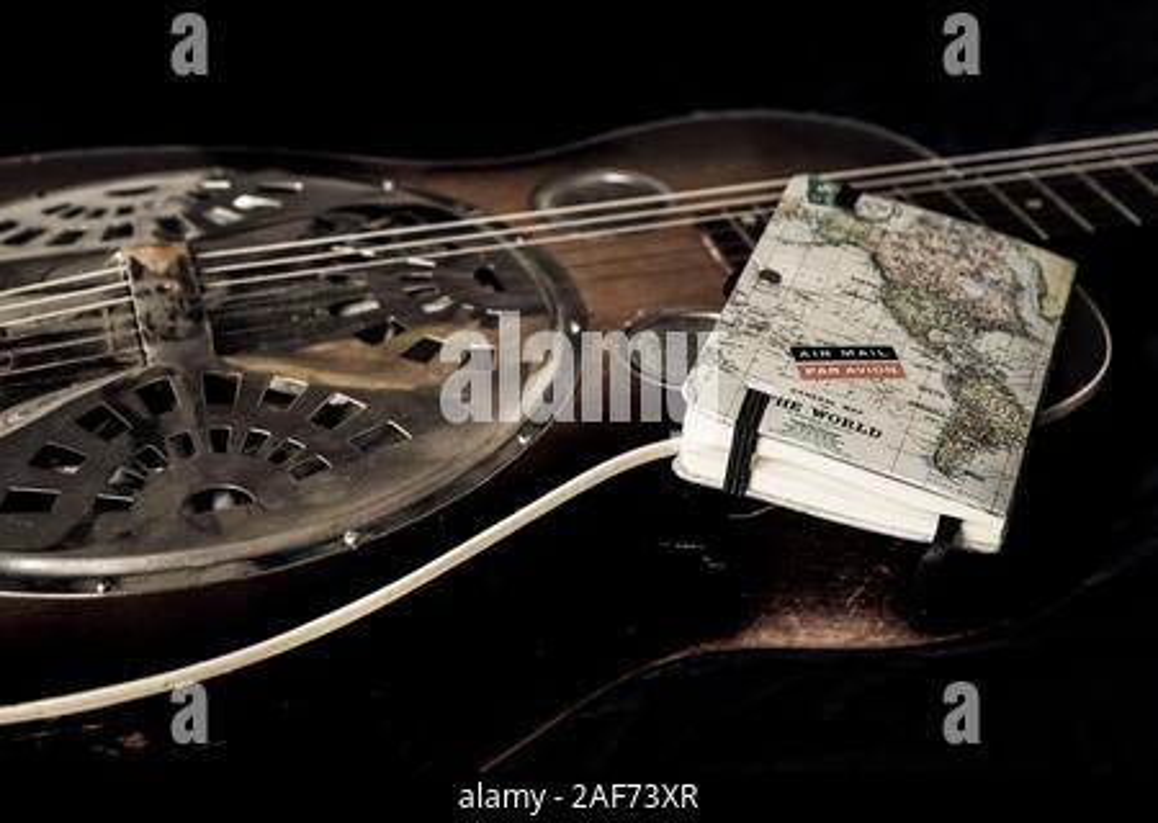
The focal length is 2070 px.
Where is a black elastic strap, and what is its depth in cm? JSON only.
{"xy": [744, 443], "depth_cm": 64.7}
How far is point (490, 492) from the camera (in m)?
0.665
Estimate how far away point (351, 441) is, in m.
0.677
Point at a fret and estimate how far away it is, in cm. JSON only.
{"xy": [1040, 207], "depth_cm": 79.0}
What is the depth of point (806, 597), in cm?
71.7
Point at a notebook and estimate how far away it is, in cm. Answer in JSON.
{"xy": [876, 369], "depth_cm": 67.6}
